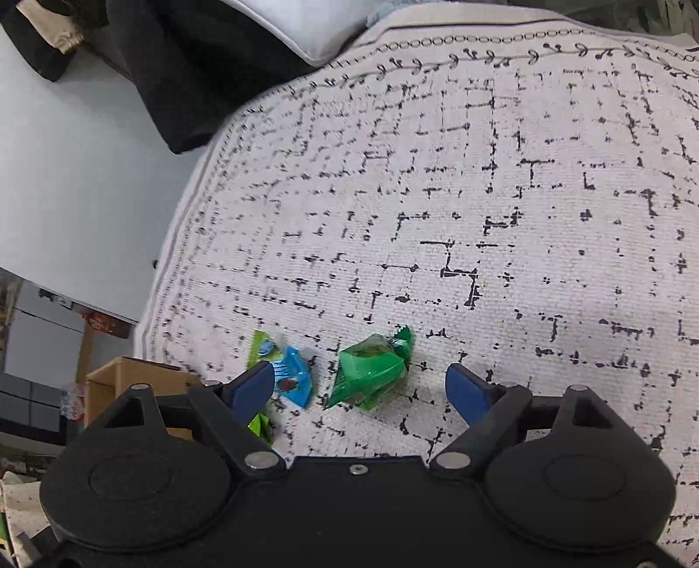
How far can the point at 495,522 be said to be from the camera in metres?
0.04

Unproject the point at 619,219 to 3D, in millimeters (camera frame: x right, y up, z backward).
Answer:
(146, 37, -136)

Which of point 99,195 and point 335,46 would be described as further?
point 99,195

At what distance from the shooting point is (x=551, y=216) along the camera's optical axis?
0.529 ft

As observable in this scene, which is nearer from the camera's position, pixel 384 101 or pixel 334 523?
pixel 334 523

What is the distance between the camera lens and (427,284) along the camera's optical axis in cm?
19.6

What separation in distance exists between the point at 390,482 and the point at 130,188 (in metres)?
1.43

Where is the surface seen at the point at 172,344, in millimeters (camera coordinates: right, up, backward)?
(-221, -70, -339)

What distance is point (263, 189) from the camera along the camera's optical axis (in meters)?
0.32

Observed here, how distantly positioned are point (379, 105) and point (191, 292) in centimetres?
28.4

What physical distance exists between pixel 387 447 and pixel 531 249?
141mm

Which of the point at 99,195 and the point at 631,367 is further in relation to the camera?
the point at 99,195

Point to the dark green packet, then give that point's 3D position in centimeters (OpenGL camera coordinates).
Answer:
(371, 372), at (0.6, -3.9, -14.3)

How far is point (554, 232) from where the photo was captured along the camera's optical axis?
0.518ft

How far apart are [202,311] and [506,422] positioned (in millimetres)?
321

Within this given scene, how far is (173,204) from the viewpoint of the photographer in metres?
1.23

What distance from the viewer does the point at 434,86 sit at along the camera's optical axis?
23.7 centimetres

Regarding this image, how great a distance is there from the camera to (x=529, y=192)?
17.3 cm
